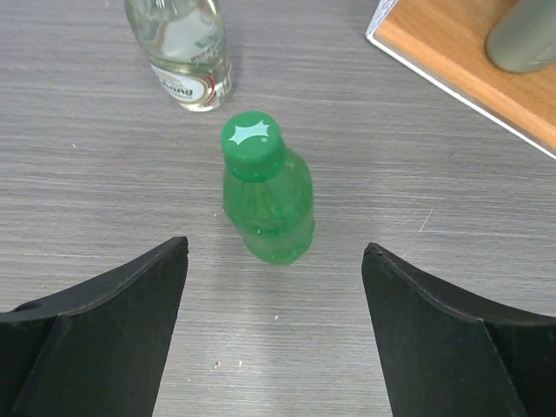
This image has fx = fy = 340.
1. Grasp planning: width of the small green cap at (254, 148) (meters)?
0.028 m
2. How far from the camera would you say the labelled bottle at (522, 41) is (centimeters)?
30.0 cm
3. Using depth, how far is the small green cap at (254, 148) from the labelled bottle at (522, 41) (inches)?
11.7 in
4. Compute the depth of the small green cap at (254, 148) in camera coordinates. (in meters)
0.156 m
